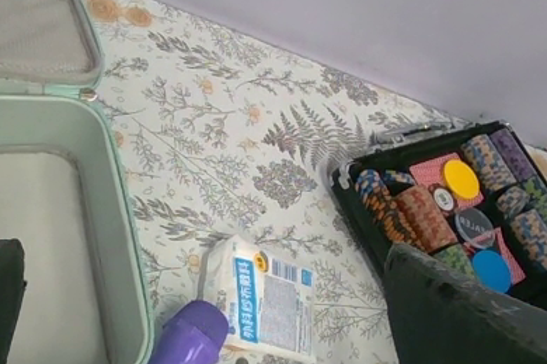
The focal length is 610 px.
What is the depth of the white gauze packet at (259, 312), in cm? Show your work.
Real size ≈ 8.8 cm
Endpoints: (252, 350), (271, 254)
Size in pixels = √((271 - 252)² + (350 - 254)²) = 98 px
Distance from the camera = focal length × real size / size in pixels = 610 × 8.8 / 98 = 54.8 cm
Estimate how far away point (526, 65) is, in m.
0.72
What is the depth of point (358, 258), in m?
0.61
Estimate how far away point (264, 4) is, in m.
0.67
